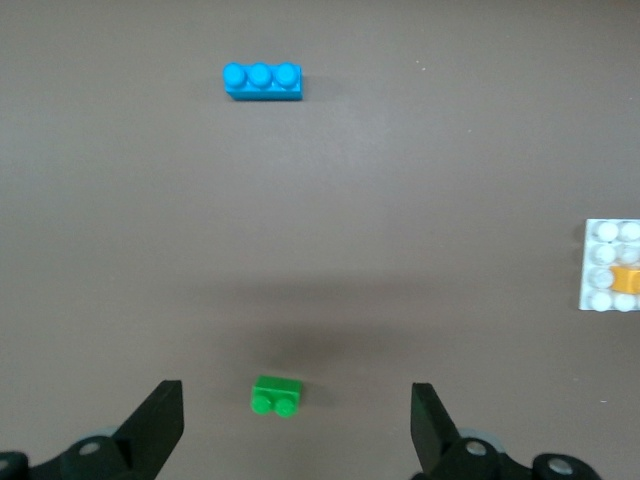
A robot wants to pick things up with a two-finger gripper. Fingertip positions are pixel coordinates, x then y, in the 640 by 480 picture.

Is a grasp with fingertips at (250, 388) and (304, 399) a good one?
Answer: Yes

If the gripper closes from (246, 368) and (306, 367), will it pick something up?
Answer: No

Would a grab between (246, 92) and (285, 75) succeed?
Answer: No

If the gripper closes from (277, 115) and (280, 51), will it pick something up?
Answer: Yes

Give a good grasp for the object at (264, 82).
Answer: [[265, 61], [266, 106]]

